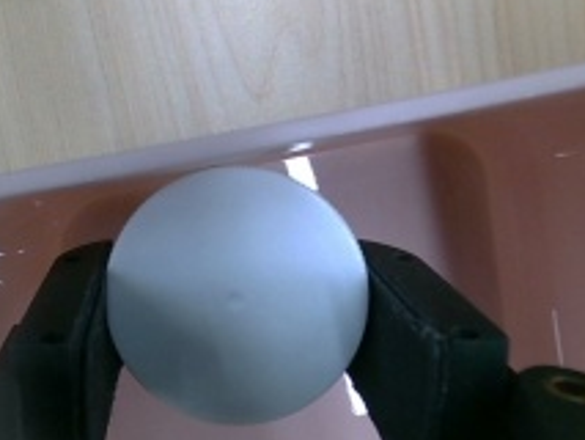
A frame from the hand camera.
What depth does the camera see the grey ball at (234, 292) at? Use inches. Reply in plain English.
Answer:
Seen from the camera, the grey ball at (234, 292) lies at a depth of 3.4 inches.
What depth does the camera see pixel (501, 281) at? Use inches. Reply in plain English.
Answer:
Seen from the camera, pixel (501, 281) lies at a depth of 8.6 inches.
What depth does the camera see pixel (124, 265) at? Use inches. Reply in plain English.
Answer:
Seen from the camera, pixel (124, 265) lies at a depth of 3.4 inches.
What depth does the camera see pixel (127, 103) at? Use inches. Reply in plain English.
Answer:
Seen from the camera, pixel (127, 103) lies at a depth of 7.4 inches.
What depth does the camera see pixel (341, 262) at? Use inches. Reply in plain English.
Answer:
Seen from the camera, pixel (341, 262) lies at a depth of 3.6 inches.
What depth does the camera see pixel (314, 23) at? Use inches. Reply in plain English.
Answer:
Seen from the camera, pixel (314, 23) lies at a depth of 7.8 inches.
